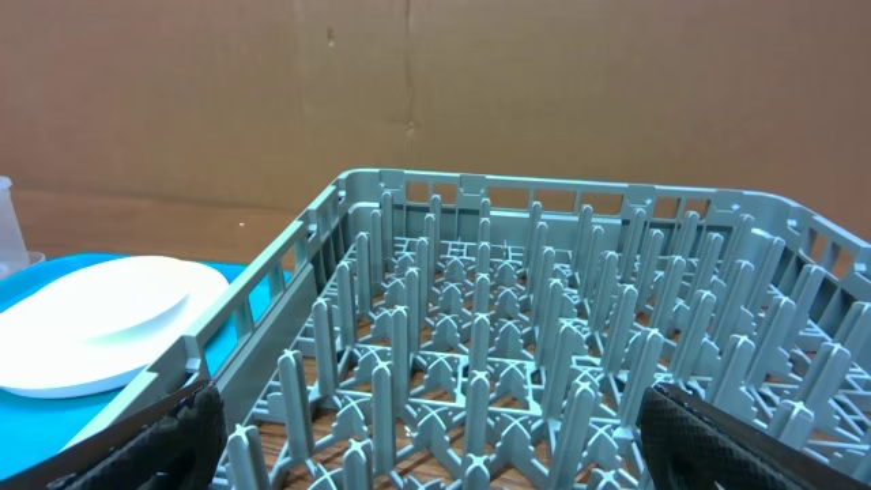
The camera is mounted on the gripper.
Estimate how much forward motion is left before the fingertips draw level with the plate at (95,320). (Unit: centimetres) Roughly 20.2 centimetres ahead of the tips.
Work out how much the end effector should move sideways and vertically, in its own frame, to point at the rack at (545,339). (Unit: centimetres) To center the rack at (545,339) on the tool axis, the gripper moves 8.9 centimetres to the right and 14.5 centimetres down.
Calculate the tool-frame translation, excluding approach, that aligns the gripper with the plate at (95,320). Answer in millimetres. Move 254 millimetres to the left and 119 millimetres down.
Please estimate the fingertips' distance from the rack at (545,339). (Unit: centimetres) approx 27.6 centimetres
